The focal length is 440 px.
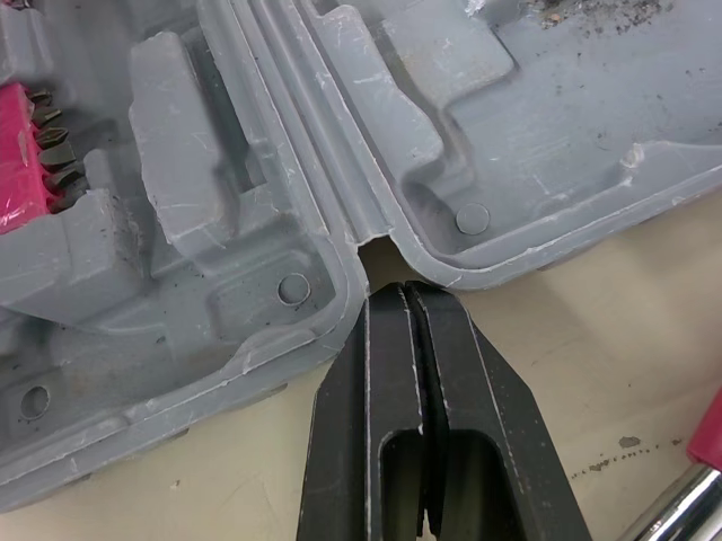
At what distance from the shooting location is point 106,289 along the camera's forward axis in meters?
0.125

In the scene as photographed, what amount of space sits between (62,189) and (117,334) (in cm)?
5.3

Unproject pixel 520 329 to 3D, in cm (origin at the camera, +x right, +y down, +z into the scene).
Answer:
(3.9, 1.4, 10.8)

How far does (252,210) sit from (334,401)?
0.073 metres

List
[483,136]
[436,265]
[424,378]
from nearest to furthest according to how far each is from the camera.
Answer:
[424,378], [436,265], [483,136]

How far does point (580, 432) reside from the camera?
0.099 meters

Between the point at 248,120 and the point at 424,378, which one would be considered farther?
the point at 248,120

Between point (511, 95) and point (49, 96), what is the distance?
157 mm

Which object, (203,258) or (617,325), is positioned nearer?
(617,325)

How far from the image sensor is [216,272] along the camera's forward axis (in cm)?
13.0

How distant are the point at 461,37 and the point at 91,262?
11.8cm

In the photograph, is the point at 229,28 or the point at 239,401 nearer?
the point at 239,401

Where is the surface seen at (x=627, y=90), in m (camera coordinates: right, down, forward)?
(0.067, -0.046, 0.110)

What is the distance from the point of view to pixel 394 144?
0.104m

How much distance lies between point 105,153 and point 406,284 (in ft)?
0.393

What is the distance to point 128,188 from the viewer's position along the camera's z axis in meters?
0.139

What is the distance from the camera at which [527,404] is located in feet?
0.201

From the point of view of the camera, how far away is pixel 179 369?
124 mm

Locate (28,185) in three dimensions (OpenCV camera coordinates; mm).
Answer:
(-103, -27, 136)

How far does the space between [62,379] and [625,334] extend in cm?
15.7

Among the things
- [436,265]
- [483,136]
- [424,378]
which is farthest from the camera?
[483,136]

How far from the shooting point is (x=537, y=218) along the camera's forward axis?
0.348ft

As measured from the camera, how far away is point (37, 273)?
123 mm
